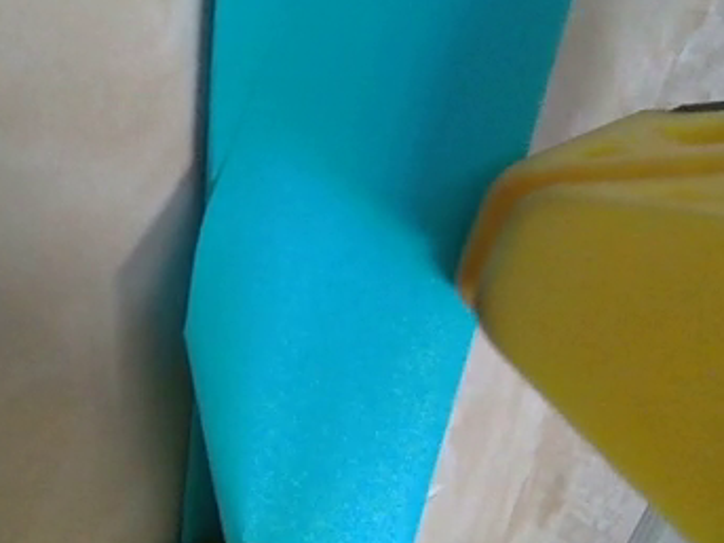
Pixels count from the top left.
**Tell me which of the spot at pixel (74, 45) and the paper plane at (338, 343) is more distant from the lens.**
the paper plane at (338, 343)

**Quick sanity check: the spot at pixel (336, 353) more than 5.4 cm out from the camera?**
yes

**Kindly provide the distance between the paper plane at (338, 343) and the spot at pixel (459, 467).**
approximately 8.4 cm

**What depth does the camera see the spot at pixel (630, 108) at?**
approximately 20.3 cm

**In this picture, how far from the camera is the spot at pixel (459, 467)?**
approximately 16.7 cm

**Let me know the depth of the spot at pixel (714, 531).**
approximately 7.3 cm

